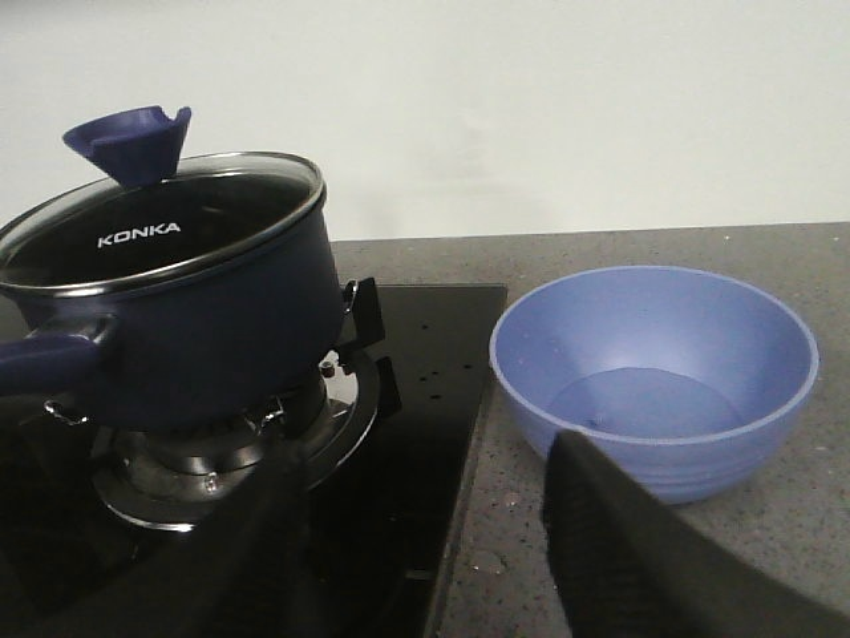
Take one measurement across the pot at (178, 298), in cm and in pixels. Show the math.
Actual size ≈ 13.0 cm
Opposite edges: (159, 170), (177, 429)
Size in pixels = √((177 - 159)² + (429 - 170)²) = 260 px
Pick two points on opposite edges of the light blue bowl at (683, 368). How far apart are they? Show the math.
Actual size ≈ 14.6 cm
Opposite edges: (502, 317), (791, 424)
Size in pixels = √((791 - 502)² + (424 - 317)²) = 308 px
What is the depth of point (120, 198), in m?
0.333
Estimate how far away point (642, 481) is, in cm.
27.5
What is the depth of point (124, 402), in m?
0.308
